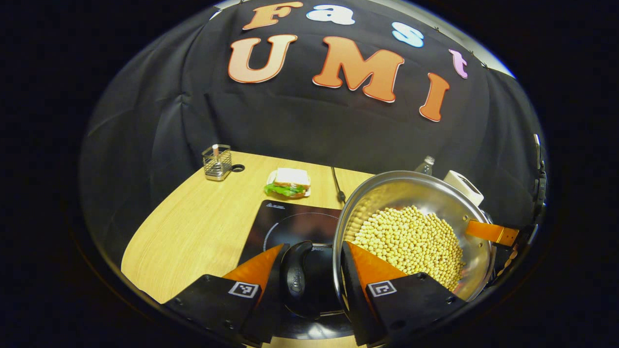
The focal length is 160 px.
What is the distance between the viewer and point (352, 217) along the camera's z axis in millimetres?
157

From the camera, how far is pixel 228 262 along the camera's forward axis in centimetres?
22.4

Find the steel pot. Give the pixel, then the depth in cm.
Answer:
[414,232], 16.3 cm

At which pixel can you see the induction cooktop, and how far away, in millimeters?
(286,222), 304 millimeters

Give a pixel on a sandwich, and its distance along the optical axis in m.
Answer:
(289, 183), 0.440 m

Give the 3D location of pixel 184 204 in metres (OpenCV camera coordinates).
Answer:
(-0.340, 0.092, 0.318)

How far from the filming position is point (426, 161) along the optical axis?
0.362m

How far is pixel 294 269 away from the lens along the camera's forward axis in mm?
92

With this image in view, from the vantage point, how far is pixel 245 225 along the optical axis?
31.8cm

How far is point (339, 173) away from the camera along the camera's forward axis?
619 mm

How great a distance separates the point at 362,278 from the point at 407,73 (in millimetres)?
810

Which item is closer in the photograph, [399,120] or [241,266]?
[241,266]

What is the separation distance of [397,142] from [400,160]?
11.5 cm

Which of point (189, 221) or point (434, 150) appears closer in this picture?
point (189, 221)

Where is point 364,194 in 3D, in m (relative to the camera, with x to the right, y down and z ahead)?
(0.059, 0.024, 0.160)

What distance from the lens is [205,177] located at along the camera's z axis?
44.3 cm

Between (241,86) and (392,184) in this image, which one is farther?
(241,86)

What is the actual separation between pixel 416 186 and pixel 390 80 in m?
0.591

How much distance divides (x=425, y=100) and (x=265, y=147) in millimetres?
832

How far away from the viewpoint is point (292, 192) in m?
0.424
